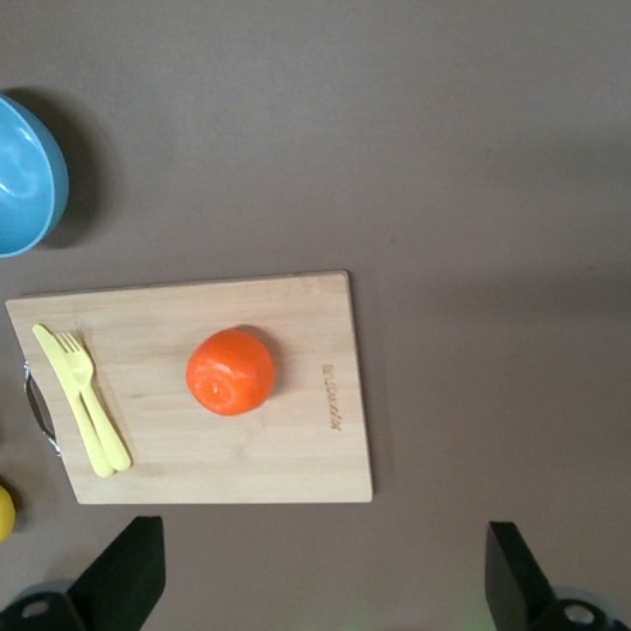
(1) How far is the orange at [232, 373] from where the picture was taken? Write numbers in words.
Solution: forty-five centimetres
(2) Aligning with the orange at [232, 373]. Lateral correction? Vertical correction? Write numbers in words.
Solution: ten centimetres to the left; one centimetre up
